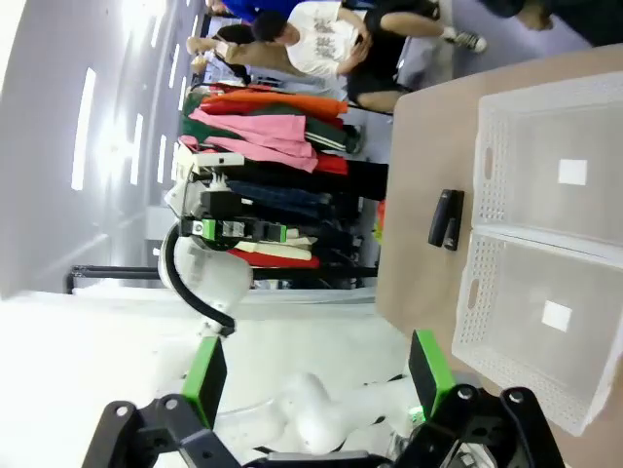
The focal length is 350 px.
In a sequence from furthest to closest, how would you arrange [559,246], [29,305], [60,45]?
[60,45] > [29,305] > [559,246]

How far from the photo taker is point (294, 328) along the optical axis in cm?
177.9

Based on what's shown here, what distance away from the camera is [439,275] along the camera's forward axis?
71.4 centimetres

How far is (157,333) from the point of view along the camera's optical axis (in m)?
1.464

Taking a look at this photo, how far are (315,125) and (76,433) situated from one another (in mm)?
2028

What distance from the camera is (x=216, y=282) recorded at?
0.631 m

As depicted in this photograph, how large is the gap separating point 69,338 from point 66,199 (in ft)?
4.346

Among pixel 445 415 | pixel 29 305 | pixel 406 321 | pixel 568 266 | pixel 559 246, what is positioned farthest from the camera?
pixel 29 305

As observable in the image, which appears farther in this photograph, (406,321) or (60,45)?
(60,45)

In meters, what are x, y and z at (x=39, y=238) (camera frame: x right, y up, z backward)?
(-1.741, 0.008, -1.775)

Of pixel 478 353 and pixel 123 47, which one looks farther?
pixel 123 47

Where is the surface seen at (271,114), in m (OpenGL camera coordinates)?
(-0.205, 0.619, -1.671)

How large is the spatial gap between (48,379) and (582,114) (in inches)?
83.87

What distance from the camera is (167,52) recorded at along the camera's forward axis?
4.507 metres

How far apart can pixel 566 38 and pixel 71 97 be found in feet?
10.055

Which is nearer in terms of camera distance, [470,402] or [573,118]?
[470,402]

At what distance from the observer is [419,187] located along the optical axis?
79.6 centimetres

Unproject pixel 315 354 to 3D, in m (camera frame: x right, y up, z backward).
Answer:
(0.018, -0.619, -1.842)

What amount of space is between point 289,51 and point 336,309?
5.207ft

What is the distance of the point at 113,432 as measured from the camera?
0.252 feet

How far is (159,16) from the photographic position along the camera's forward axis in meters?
3.904

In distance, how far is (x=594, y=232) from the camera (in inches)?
14.36

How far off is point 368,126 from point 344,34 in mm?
1133
